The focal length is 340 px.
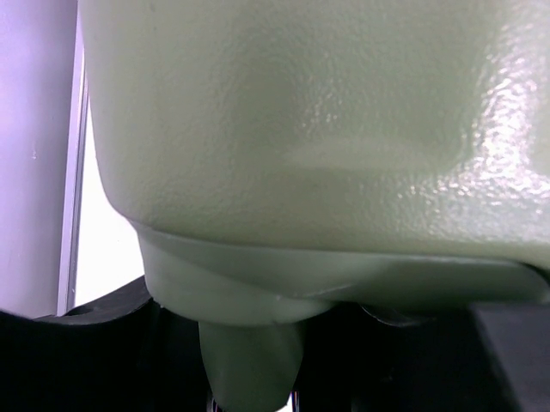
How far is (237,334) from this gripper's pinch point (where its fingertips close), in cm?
7.9

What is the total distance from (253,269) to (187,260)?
1.3 centimetres

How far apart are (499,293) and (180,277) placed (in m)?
0.060

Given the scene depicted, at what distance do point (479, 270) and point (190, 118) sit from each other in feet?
0.181

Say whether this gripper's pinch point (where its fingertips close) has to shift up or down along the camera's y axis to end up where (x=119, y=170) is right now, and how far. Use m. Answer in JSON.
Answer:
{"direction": "up", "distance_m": 0.026}

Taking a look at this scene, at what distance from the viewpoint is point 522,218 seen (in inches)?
2.18

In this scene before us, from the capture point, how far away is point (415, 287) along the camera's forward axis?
0.062 m

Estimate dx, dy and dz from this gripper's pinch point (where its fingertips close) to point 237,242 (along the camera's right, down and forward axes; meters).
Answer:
(-0.001, -0.013, -0.090)

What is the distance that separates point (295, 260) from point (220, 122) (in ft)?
0.087

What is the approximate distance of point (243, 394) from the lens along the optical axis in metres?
0.077

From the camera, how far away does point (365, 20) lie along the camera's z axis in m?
0.049

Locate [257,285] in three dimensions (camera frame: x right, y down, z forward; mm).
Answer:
(-5, 14, 65)

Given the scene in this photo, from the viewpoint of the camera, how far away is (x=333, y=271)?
61 millimetres

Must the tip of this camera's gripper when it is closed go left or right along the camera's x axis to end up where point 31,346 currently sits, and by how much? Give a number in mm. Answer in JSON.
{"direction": "left", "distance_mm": 17}

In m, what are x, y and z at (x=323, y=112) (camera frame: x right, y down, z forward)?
(0.007, -0.015, 0.053)

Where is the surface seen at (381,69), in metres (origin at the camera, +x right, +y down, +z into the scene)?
(0.015, -0.021, 0.051)

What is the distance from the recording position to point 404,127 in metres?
0.052

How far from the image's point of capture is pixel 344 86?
0.051 m

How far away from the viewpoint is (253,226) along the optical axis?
0.057 m

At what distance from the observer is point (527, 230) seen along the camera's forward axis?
56 mm

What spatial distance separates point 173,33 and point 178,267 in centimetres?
4.1

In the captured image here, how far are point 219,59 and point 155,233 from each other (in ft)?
0.106
